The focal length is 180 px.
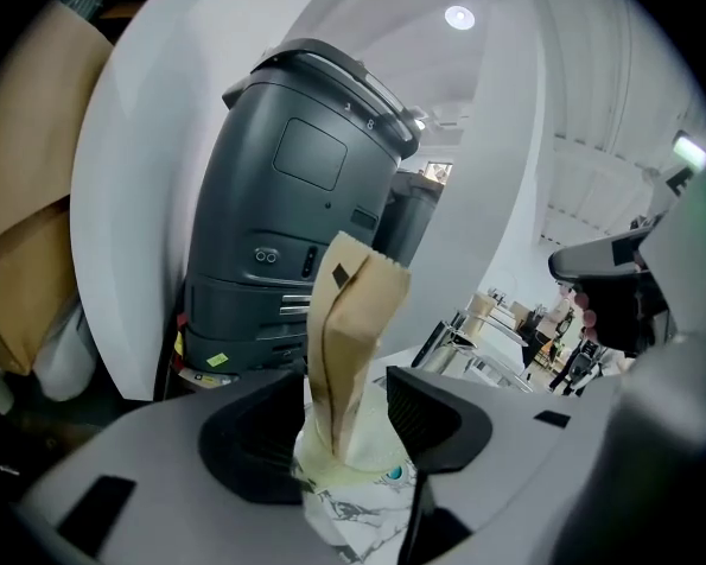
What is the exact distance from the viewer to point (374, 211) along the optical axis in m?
0.54

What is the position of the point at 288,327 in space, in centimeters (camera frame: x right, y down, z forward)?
(-19.4, 13.7, 51.8)

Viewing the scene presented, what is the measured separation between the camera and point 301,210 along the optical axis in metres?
0.39

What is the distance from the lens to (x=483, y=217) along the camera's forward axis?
17.42 inches

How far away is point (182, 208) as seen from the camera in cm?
51.8

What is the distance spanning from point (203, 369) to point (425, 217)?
1.08 m

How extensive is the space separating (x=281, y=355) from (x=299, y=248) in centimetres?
36.1

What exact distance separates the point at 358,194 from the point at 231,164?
12.57 inches

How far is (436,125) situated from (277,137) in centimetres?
658.9

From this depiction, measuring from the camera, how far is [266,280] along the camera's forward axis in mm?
412

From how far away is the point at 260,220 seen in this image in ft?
1.14

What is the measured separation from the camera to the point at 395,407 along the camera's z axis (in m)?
0.08

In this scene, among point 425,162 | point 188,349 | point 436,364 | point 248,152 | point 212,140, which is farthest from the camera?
point 425,162

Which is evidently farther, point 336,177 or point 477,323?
point 336,177

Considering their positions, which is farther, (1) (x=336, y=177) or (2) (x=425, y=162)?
(2) (x=425, y=162)

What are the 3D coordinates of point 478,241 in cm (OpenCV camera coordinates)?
(36.3, -11.7, 45.3)

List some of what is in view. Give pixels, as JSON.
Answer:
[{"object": "brown paper sleeve", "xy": [350, 325]}, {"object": "cream cup", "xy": [360, 459]}]

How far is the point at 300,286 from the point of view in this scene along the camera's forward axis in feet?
1.58
